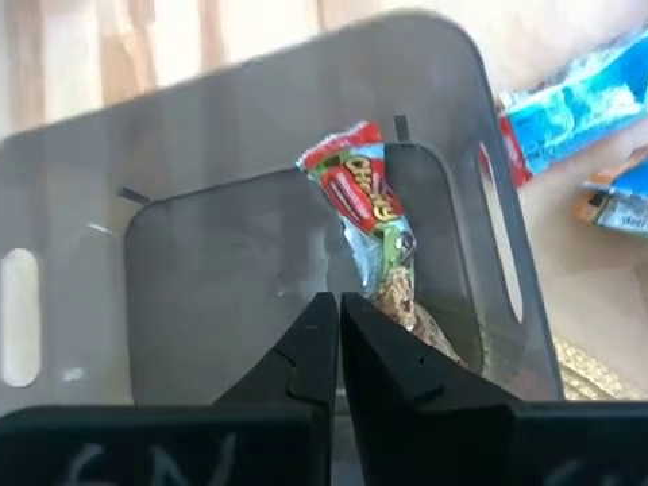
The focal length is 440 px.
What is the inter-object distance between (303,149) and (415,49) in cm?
7.6

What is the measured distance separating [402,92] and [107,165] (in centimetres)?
13.5

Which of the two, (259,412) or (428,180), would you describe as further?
(428,180)

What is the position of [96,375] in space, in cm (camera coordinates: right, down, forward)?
(-11.0, 6.4, 20.6)

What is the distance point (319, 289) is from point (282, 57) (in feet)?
0.351

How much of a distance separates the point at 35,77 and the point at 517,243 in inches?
12.15

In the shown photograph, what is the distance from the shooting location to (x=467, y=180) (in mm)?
200

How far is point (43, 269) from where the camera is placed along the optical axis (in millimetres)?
192

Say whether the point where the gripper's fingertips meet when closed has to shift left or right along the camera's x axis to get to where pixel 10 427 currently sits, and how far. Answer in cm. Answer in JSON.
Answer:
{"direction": "left", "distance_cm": 2.9}

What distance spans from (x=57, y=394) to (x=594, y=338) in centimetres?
22.4

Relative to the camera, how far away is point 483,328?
18.9cm

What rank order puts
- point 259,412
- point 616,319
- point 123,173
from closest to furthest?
point 259,412 → point 616,319 → point 123,173

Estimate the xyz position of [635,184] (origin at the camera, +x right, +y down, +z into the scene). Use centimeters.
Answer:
(11.3, -2.1, 16.3)

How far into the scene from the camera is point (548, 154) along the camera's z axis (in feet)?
0.599

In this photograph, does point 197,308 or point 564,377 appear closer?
point 564,377

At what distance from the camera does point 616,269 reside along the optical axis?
182 millimetres

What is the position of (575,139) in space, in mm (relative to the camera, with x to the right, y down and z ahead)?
(101, -41, 179)

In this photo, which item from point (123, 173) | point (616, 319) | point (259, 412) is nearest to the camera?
point (259, 412)

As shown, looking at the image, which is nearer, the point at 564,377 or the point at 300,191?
the point at 564,377

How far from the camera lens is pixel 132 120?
6.51 inches

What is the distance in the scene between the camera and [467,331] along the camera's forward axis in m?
0.190

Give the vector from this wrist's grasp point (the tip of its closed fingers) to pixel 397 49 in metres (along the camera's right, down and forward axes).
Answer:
(0.018, -0.080, 0.031)

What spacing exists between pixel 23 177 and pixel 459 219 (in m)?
0.189

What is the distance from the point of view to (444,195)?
0.200 metres

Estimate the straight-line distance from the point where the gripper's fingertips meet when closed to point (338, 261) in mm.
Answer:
99

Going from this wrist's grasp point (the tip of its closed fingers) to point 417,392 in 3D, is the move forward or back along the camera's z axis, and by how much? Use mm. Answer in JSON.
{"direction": "back", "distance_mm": 47}

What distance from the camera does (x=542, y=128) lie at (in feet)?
0.581
